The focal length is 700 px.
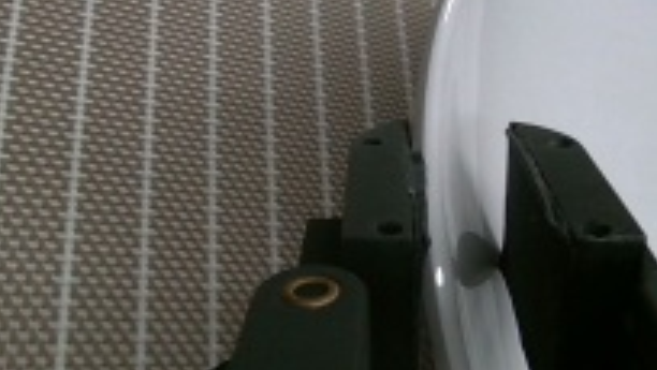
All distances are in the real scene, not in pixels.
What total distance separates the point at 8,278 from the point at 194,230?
0.033 metres

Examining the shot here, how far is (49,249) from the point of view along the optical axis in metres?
0.125

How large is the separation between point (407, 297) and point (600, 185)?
0.027 m

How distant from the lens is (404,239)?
7.5 cm

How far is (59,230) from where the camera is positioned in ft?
0.417

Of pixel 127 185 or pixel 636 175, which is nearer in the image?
pixel 127 185

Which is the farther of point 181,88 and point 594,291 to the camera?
point 181,88

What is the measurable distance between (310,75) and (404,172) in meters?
0.079

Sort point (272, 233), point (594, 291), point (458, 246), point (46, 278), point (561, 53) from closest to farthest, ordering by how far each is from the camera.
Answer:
1. point (594, 291)
2. point (458, 246)
3. point (46, 278)
4. point (272, 233)
5. point (561, 53)

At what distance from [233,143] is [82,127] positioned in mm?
29

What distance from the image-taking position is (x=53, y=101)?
134 millimetres

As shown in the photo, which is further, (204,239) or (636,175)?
(636,175)

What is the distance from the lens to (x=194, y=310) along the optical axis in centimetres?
13.3

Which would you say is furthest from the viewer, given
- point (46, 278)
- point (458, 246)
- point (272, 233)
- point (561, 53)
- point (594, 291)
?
point (561, 53)

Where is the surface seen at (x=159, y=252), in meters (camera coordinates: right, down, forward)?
(-0.031, 0.012, 0.134)

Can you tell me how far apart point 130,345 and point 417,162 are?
0.210ft

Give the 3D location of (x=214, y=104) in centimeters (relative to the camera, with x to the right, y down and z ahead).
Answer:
(-2.4, -1.7, 14.9)

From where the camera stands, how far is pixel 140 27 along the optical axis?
5.79 inches

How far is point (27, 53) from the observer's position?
135mm

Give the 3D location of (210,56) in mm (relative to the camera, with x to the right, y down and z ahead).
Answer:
(-25, -28, 152)

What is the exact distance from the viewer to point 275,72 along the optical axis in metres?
0.158

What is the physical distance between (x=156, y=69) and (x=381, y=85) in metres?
0.055

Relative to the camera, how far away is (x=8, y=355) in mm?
118
